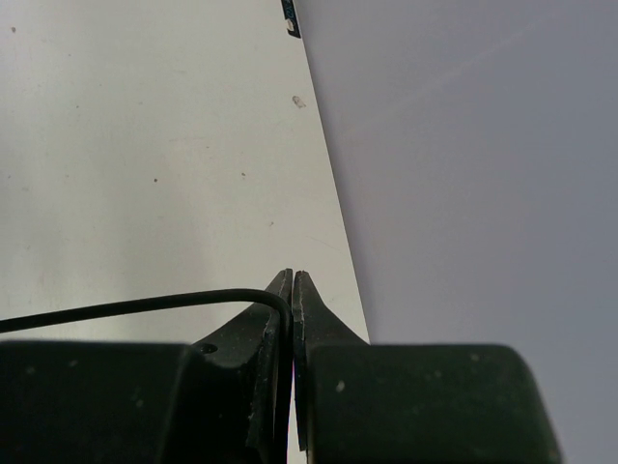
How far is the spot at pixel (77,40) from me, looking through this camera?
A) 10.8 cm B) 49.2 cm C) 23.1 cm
B)
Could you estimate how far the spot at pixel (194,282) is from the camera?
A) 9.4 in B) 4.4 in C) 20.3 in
C)
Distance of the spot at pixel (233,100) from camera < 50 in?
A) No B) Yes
B)
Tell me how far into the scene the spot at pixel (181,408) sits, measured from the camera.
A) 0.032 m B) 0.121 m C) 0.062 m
A)
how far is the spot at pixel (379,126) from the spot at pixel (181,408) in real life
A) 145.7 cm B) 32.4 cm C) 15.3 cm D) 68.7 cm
D)
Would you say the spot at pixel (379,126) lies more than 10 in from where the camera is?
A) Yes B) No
A)
